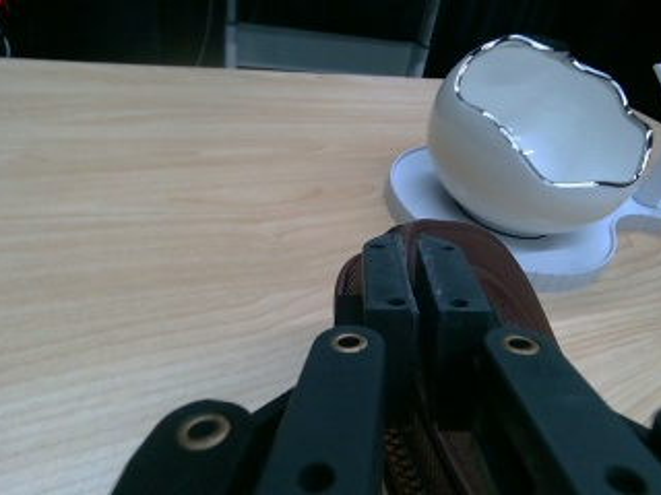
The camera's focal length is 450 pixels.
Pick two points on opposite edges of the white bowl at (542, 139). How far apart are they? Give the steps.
Physical span ≈ 12.5 cm
Edge pixels: (437, 95), (631, 192)
Span in pixels = √((631 - 437)² + (192 - 95)²) = 217 px
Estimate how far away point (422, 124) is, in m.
0.45
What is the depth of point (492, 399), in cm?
6.8
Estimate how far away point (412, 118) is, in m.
0.46
